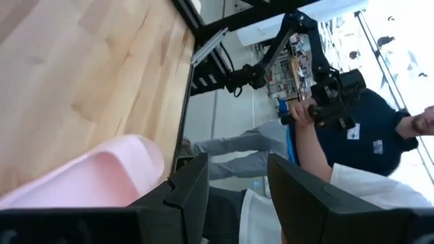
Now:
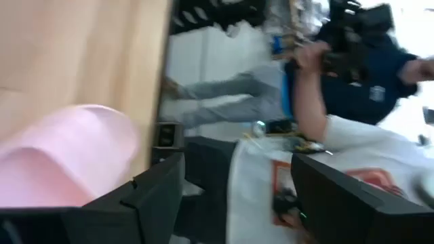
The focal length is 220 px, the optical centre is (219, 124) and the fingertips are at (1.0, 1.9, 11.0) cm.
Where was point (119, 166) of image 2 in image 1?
[154, 179]
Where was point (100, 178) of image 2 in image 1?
[143, 185]
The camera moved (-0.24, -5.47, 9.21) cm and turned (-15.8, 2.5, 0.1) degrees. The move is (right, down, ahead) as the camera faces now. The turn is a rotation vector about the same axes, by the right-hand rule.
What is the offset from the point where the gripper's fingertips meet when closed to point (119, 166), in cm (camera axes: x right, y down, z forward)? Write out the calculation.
Same point in image 1: (154, 179)
Lens distortion: small
With the camera's turn undone = (154, 179) rotated by (15.8, -2.5, -0.1) degrees = (146, 118)
Disparity in y = 118 - 166 = -48 px
Pixels from centre = 118 - 124 = -6 px
Depth = (focal length · move down - pixels from centre · move ahead) / disparity = (220 · (-5.47) - (-6) · 9.21) / (-48) = (-1203.4 - (-55.26)) / (-48) = -1148.14 / (-48) = 23.9 cm
Right of the camera = (x - centre x) · depth / focal length = (119 - 219) · 23.9 / 220 = -10.9 cm
Down from the camera = (y - centre y) · depth / focal length = (166 - 124) · 23.9 / 220 = 4.6 cm
Offset = (right, down, depth) - fingertips = (-10.9, 4.6, 23.9) - (1.0, 1.9, 11.0) = (-11.9, 2.7, 12.9) cm
Between the fingers? no
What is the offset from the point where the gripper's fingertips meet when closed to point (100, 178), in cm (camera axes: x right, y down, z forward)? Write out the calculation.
Same point in image 1: (143, 185)
Lens distortion: small
With the camera's turn undone = (143, 185) rotated by (15.8, -2.5, -0.1) degrees = (135, 123)
Disparity in y = 123 - 178 = -55 px
Pixels from centre = 123 - 124 = -1 px
Depth = (focal length · move down - pixels from centre · move ahead) / disparity = (220 · (-5.47) - (-1) · 9.21) / (-55) = (-1203.4 - (-9.21)) / (-55) = -1194.19 / (-55) = 21.7 cm
Right of the camera = (x - centre x) · depth / focal length = (100 - 219) · 21.7 / 220 = -11.7 cm
Down from the camera = (y - centre y) · depth / focal length = (178 - 124) · 21.7 / 220 = 5.3 cm
Offset = (right, down, depth) - fingertips = (-11.7, 5.3, 21.7) - (1.0, 1.9, 11.0) = (-12.7, 3.4, 10.7) cm
Between the fingers? no
